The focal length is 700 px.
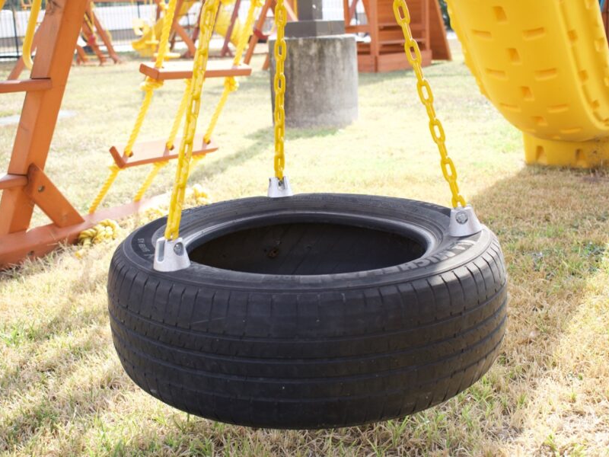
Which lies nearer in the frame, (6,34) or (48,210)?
(48,210)

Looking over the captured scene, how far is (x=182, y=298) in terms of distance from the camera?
1.44 meters

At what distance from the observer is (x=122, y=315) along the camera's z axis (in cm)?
158

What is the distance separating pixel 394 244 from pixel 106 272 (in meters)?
1.64

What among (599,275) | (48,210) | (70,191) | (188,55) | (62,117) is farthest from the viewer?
(188,55)

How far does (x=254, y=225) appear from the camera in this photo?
215cm

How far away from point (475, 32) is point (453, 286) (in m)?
2.65

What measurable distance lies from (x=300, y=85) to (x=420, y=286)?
5590 millimetres

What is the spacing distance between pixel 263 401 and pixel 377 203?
912 millimetres

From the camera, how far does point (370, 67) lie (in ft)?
40.6

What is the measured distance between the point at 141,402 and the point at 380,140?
14.5ft

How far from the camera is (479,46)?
383cm

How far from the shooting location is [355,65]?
276 inches

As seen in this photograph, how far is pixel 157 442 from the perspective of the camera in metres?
1.91

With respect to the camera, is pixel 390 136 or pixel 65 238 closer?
pixel 65 238

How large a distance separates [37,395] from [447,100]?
23.0 feet

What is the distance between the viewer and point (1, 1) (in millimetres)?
4676

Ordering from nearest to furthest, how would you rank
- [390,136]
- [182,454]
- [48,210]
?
[182,454], [48,210], [390,136]

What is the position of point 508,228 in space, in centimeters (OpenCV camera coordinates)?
(102, 0, 352)

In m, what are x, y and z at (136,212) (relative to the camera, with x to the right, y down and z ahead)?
(-0.99, -0.10, 4.11)

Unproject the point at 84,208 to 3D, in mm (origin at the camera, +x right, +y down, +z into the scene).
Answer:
(-1396, -128, 4414)

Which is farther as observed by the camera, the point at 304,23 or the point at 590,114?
the point at 304,23

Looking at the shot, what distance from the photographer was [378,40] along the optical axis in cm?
1263
